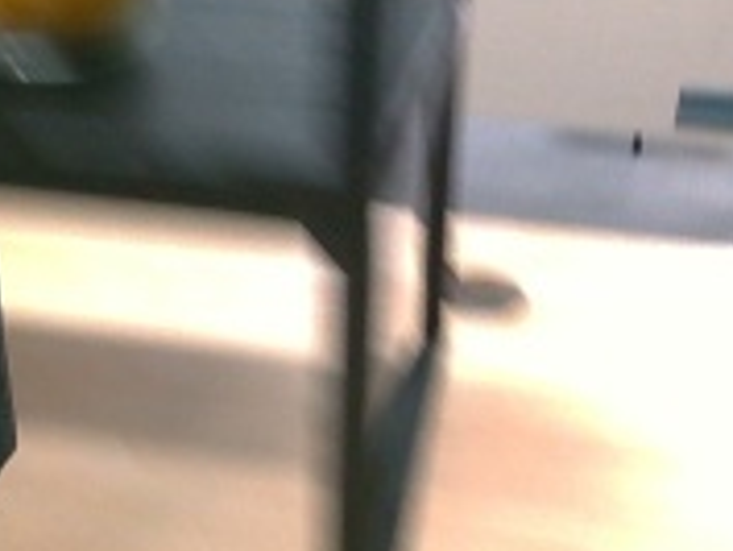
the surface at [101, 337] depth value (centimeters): 40.2
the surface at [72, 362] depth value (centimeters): 38.4
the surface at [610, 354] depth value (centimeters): 40.5
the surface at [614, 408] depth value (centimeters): 37.0
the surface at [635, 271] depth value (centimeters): 48.0
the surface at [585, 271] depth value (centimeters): 47.7
